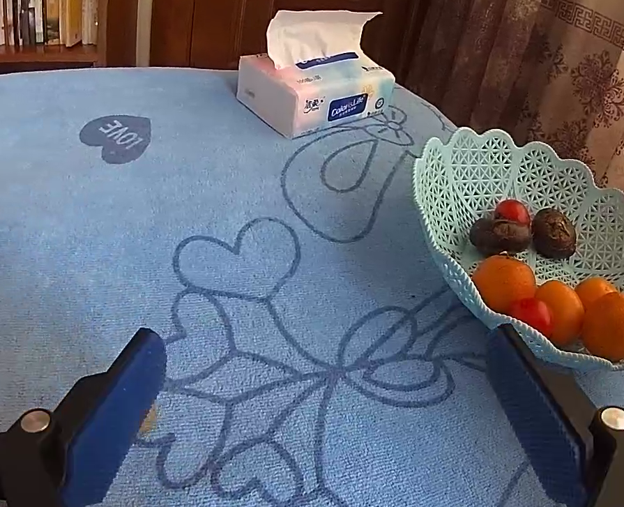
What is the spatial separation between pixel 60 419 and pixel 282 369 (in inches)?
5.23

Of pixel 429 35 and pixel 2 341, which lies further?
pixel 429 35

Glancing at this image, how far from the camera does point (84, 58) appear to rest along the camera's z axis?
0.90 m

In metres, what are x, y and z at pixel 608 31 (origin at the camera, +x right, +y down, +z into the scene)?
(0.596, -0.429, 0.622)

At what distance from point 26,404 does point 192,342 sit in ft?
0.29

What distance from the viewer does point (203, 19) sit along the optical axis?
107.3cm

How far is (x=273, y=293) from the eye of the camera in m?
0.23

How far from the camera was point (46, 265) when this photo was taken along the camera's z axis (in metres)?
0.21

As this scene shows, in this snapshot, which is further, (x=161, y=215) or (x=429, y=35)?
(x=429, y=35)

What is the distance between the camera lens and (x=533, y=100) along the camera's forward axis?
0.79 meters

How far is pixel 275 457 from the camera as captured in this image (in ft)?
0.55

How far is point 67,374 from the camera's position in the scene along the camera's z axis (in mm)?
170

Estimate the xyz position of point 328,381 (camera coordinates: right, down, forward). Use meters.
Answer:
(0.007, 0.061, 0.197)

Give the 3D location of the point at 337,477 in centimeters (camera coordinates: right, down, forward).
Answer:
(1.0, 9.5, 16.3)

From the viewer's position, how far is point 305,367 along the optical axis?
201mm

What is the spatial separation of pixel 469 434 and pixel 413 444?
0.03 meters

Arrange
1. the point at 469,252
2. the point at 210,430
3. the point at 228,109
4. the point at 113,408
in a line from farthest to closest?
the point at 228,109 → the point at 469,252 → the point at 210,430 → the point at 113,408

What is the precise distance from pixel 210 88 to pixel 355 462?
0.36m

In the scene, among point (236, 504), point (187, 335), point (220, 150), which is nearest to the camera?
point (236, 504)

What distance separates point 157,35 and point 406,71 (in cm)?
74.4

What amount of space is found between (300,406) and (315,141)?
9.24 inches

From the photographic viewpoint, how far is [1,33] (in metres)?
0.86

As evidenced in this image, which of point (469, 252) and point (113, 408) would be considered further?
point (469, 252)
